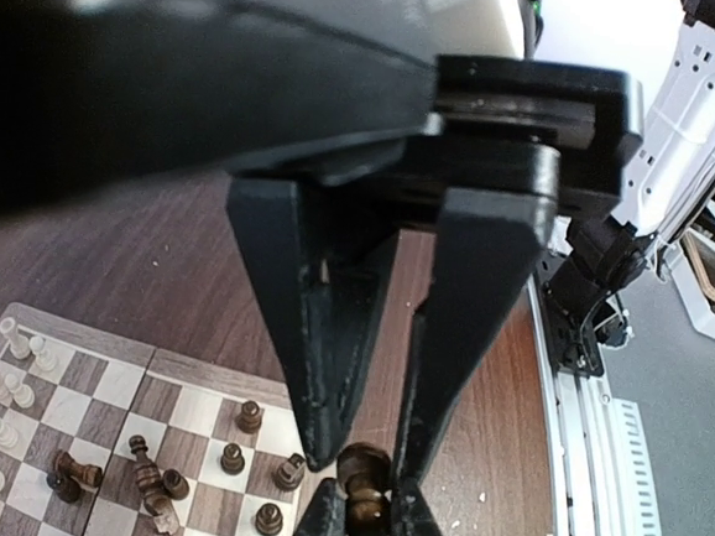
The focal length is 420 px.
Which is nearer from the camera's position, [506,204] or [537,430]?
[506,204]

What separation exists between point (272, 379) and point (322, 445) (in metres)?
0.219

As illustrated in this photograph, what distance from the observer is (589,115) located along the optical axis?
0.067 metres

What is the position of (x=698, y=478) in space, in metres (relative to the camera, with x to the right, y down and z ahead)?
(0.373, 0.227, 0.309)

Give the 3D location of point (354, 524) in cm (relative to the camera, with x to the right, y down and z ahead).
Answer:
(-0.1, 5.5, 7.8)

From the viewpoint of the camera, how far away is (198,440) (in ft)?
0.778

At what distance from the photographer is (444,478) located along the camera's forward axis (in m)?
0.282

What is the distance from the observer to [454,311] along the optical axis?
0.075 meters

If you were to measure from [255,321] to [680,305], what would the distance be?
64.3 cm

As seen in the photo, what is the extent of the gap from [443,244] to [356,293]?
0.053 metres

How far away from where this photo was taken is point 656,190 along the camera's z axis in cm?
29.6

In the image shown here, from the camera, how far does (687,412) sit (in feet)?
1.231

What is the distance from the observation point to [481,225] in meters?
0.069

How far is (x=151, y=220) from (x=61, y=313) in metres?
0.141

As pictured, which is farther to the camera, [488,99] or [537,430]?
[537,430]

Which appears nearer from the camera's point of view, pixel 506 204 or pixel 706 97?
pixel 506 204

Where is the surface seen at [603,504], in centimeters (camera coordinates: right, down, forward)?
(21.5, 20.5, 28.1)

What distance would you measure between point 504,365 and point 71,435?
36.4 cm

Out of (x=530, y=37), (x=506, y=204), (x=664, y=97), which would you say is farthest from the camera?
(x=664, y=97)

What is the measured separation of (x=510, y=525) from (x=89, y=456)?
300 millimetres

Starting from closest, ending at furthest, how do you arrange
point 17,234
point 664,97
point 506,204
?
point 506,204 → point 664,97 → point 17,234

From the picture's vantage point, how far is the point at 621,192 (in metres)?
0.076

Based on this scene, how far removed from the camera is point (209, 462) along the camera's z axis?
229mm
